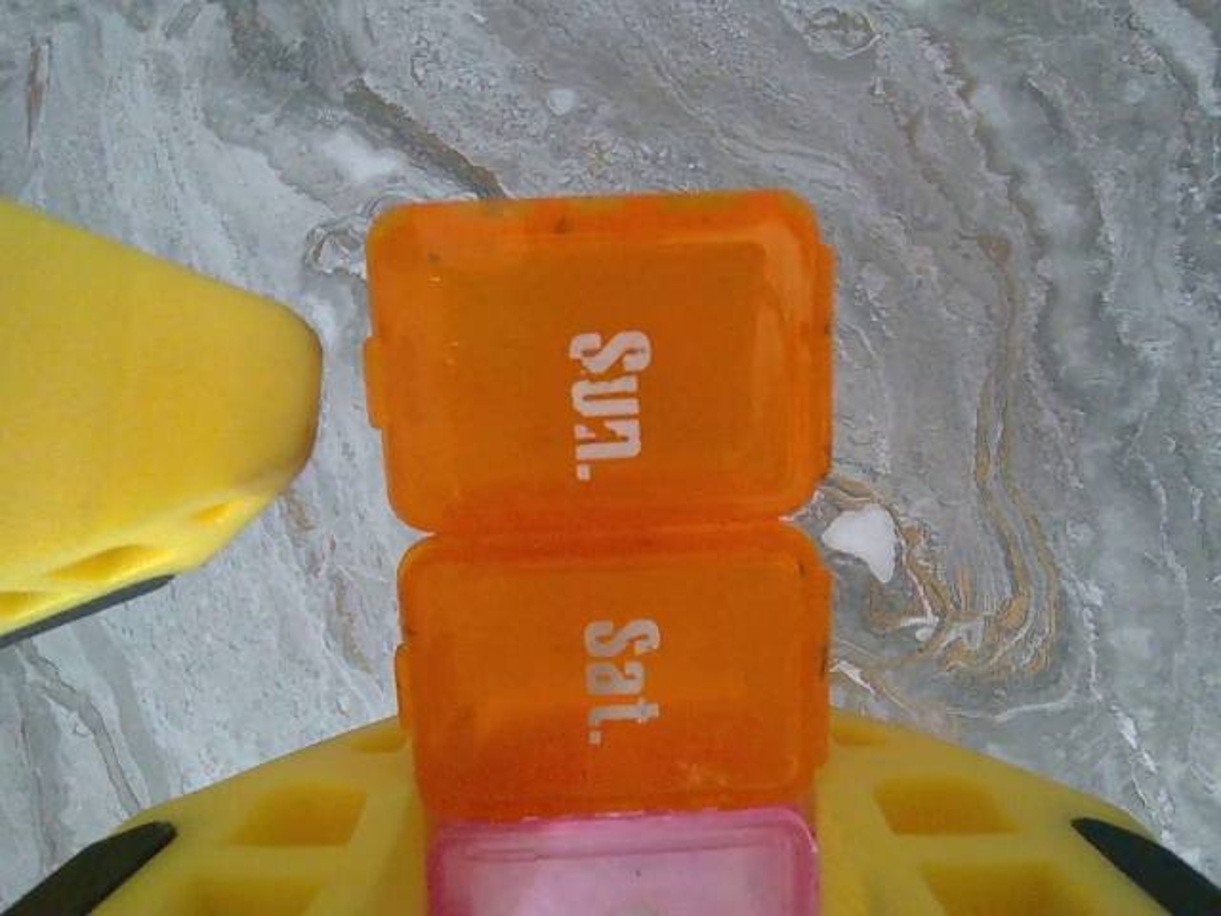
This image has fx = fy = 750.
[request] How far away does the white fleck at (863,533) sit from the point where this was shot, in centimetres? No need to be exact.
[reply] 21 cm
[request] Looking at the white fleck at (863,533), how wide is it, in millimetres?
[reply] 18 mm
